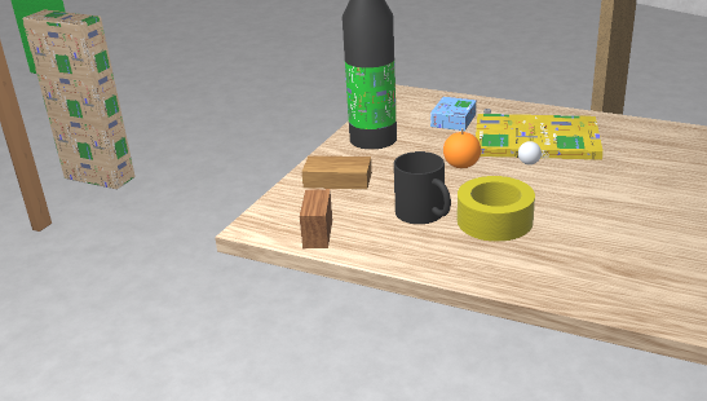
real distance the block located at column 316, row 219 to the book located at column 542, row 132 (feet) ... 1.7
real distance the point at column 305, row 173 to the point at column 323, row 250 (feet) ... 0.7
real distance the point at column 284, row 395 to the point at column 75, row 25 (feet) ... 4.8
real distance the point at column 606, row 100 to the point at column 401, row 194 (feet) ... 5.5
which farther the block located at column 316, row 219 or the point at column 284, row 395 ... point at column 284, row 395
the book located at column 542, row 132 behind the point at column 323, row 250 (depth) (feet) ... 0.9
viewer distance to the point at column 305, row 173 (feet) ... 4.5
